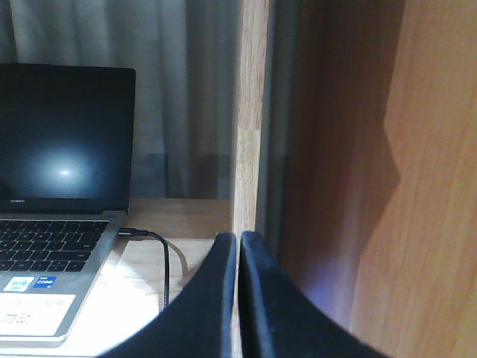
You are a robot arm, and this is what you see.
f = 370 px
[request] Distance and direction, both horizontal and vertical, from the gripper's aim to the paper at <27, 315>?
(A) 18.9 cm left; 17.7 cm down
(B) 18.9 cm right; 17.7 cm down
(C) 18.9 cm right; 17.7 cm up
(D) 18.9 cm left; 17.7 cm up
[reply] (A) 18.9 cm left; 17.7 cm down
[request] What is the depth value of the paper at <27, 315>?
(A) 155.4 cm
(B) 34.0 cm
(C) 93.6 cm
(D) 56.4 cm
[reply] (B) 34.0 cm
